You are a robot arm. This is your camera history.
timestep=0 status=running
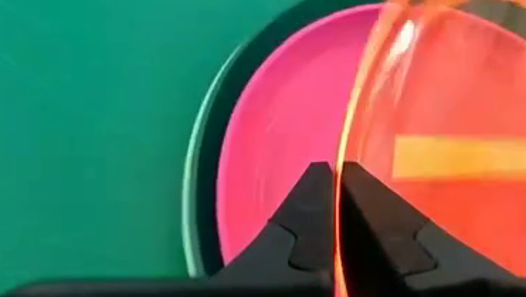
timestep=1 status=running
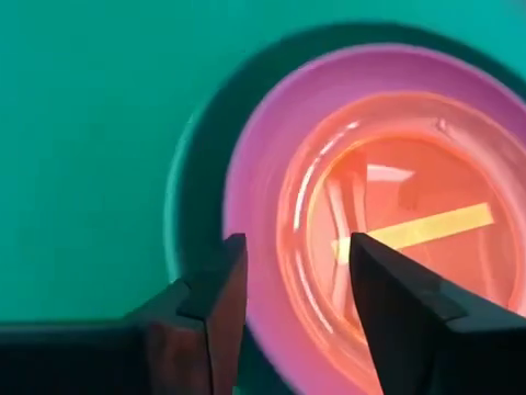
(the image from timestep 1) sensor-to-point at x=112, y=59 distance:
22.3 cm
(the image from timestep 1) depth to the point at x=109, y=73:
22.0 cm
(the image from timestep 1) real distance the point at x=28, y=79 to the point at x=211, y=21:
12.3 cm
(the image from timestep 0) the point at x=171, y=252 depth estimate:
20.8 cm
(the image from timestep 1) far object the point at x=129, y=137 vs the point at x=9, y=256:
the point at x=129, y=137
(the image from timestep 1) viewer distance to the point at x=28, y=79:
20.7 cm
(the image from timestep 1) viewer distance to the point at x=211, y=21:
25.0 cm
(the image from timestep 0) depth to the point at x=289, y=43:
21.5 cm
